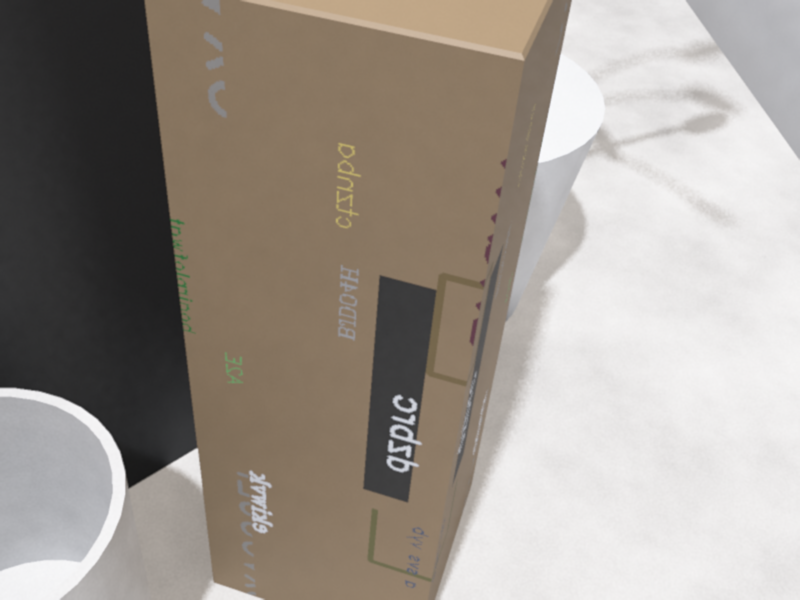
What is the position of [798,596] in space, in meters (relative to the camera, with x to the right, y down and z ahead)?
(0.140, 0.104, 0.319)

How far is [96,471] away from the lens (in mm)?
259

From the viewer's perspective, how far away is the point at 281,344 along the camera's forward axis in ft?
0.720

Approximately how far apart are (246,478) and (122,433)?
0.074 metres

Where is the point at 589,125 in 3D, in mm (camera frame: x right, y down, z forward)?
(72, -67, 347)

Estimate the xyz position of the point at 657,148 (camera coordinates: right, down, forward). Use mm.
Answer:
(152, -89, 536)

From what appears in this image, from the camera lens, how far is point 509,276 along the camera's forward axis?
0.253 metres

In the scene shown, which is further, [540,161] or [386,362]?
[540,161]

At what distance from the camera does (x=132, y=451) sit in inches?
12.68

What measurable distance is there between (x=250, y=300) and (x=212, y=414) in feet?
0.157

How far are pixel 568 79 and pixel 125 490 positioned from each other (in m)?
0.243

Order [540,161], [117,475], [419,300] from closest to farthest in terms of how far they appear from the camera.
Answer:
1. [419,300]
2. [117,475]
3. [540,161]

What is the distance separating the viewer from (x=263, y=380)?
0.755ft

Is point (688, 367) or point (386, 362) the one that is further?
point (688, 367)

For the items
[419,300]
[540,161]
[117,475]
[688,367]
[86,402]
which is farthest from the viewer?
[688,367]

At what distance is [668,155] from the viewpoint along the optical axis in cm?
53.1

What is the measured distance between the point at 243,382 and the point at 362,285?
2.07 inches

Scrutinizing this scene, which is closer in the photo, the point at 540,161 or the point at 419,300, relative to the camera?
the point at 419,300

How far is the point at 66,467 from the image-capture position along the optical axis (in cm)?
26.8

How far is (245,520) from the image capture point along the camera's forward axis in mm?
275

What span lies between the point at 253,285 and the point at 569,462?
19.0 centimetres

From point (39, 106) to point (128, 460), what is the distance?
0.472 feet

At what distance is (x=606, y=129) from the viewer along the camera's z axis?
0.548 metres
